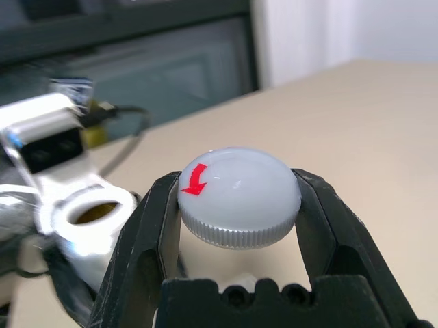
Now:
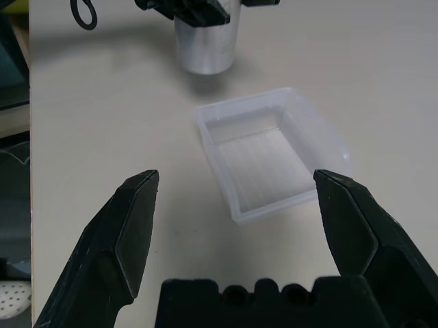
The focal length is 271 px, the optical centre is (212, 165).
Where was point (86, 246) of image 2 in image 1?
on the gripper
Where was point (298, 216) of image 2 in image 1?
out of view
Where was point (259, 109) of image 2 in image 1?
hidden
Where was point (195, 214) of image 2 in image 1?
out of view
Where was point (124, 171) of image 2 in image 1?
out of view
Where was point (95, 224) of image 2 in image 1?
on the gripper
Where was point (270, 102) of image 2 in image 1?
hidden
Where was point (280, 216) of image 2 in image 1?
out of view
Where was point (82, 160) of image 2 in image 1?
out of view
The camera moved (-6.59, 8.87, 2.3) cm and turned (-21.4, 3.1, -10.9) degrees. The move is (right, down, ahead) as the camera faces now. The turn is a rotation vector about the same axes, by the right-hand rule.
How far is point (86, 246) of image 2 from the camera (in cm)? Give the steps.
In image 1: it moves with the camera, so can't triangulate
Depth by eye ~ 7.6 cm
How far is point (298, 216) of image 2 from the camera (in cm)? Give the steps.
In image 1: out of view, so can't triangulate
Depth by eye ~ 22.7 cm
